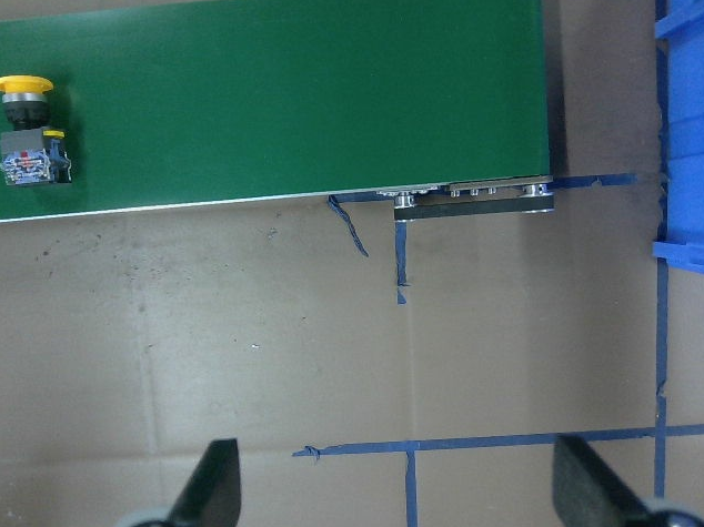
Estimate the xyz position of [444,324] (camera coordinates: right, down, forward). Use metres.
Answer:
(0.086, 0.057, 0.478)

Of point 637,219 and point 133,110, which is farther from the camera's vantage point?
point 637,219

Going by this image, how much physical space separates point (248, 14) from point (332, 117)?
9.8 centimetres

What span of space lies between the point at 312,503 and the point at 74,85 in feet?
1.379

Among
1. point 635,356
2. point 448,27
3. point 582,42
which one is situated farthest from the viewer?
point 635,356

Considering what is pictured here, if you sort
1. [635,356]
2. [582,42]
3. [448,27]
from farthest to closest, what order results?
1. [635,356]
2. [582,42]
3. [448,27]

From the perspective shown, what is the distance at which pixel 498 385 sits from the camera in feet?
1.584

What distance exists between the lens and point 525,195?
0.394 metres

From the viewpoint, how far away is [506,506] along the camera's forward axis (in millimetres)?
495

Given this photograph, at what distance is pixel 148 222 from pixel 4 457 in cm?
27.5

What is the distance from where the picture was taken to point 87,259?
478 mm

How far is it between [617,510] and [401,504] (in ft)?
1.404

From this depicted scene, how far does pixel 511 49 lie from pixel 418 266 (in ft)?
0.637

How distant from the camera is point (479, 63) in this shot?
385 mm

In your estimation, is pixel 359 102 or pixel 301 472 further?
pixel 301 472

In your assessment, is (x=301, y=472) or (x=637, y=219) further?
(x=301, y=472)

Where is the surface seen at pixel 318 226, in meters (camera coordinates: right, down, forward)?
(-0.031, -0.033, 0.470)

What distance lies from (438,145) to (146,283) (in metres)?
0.291

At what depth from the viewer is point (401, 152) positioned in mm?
392

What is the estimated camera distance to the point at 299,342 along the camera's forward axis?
1.583 feet

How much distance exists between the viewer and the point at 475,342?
0.479 metres

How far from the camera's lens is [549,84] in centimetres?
45.1

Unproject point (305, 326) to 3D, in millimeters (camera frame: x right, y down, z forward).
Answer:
(-43, 59, 481)
